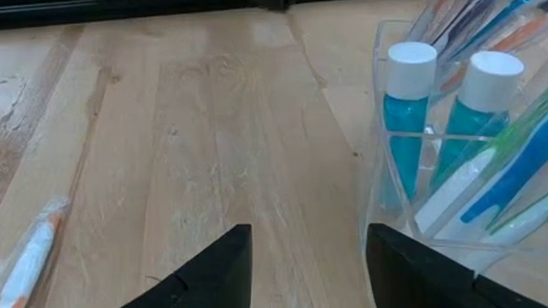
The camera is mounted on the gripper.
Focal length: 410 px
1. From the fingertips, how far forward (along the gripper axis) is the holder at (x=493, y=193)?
Roughly 3.6 cm
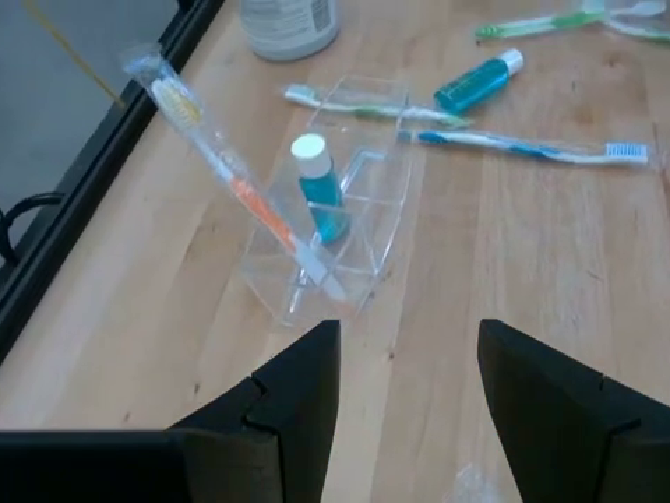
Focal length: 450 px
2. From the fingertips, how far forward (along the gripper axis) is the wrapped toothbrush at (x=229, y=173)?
Roughly 17.3 cm
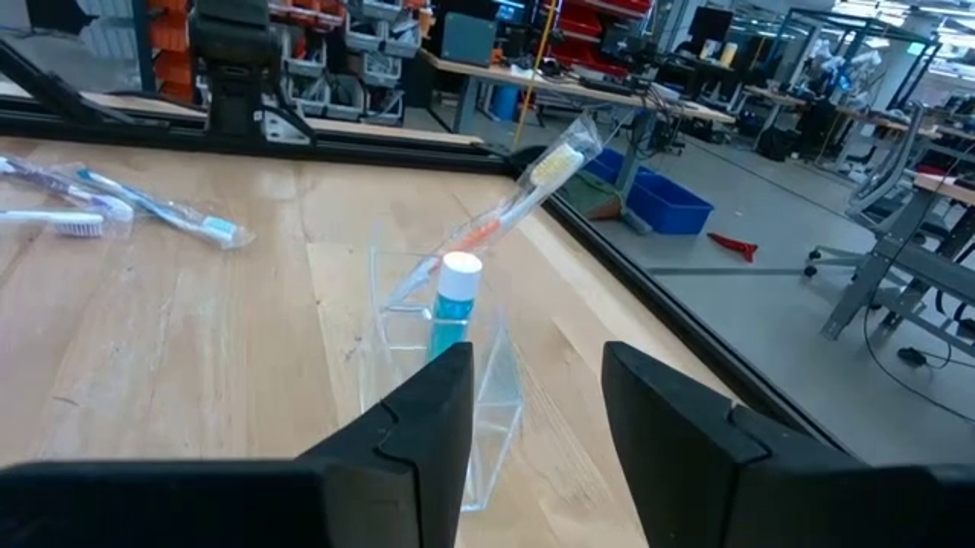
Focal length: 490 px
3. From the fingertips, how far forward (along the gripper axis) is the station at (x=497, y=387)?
Roughly 19.3 cm
